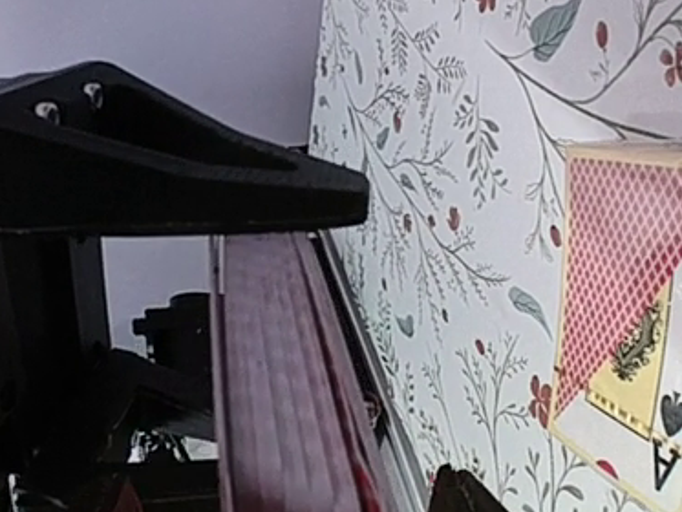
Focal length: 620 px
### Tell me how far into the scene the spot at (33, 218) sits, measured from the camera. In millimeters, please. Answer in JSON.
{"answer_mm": 99}

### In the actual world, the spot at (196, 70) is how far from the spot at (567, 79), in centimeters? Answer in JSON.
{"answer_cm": 41.3}

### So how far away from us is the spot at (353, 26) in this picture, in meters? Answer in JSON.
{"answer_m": 0.394}

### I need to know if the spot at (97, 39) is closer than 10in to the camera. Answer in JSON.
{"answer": false}

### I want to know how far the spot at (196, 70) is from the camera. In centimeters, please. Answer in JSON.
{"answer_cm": 53.4}

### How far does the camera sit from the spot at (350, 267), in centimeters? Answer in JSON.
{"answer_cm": 45.2}

